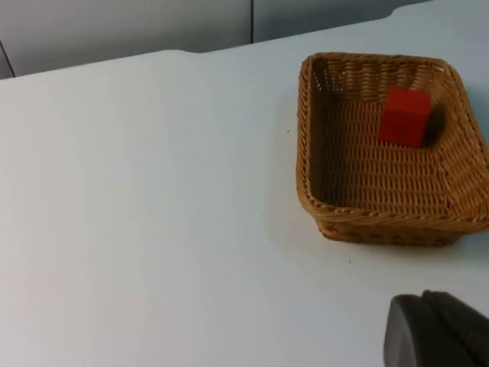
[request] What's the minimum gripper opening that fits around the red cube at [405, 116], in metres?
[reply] 0.051 meters.
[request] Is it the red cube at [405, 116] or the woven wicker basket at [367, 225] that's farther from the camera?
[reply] The red cube.
